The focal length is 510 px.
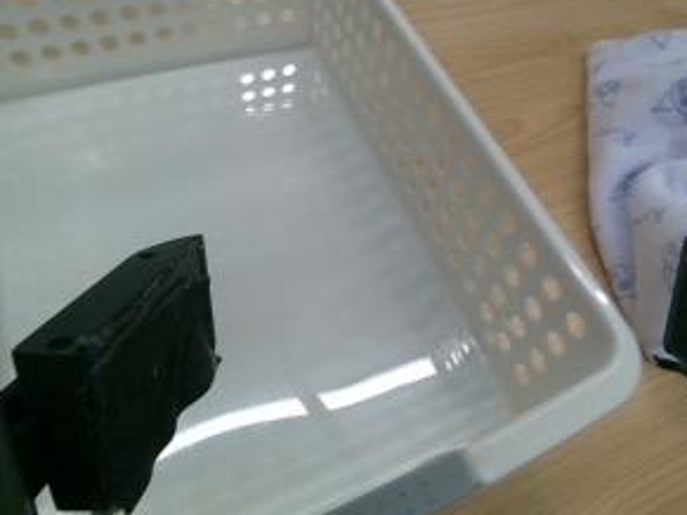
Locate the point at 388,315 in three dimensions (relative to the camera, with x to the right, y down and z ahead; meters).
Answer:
(0.022, 0.027, 0.240)

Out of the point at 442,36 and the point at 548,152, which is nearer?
the point at 548,152

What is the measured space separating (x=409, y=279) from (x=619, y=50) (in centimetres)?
21.4

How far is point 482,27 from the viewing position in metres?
0.364

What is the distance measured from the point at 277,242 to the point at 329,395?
0.081 meters

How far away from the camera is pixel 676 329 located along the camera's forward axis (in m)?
0.084

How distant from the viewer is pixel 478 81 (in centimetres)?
33.2

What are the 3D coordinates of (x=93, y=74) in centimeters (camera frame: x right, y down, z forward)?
(-14.2, -10.5, 30.4)

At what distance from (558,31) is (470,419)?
0.302 m

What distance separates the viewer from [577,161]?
11.78 inches

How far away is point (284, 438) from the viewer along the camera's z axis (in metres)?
0.210

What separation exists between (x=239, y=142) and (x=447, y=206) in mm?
128

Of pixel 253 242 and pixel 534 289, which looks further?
pixel 253 242

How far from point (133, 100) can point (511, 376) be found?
253mm

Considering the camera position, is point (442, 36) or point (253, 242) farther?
point (442, 36)

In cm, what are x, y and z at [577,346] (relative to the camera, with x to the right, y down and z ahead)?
(8.0, 3.0, 17.0)

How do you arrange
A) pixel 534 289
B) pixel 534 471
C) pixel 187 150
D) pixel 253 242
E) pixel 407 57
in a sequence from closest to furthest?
pixel 534 289, pixel 534 471, pixel 407 57, pixel 253 242, pixel 187 150

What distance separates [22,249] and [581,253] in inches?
10.88

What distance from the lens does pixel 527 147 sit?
0.303 m

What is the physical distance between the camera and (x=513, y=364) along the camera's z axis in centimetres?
20.9

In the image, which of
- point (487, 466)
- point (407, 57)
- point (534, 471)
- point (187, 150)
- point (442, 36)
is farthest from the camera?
point (442, 36)

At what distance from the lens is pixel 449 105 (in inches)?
8.05

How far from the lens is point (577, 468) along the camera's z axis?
20.7 centimetres
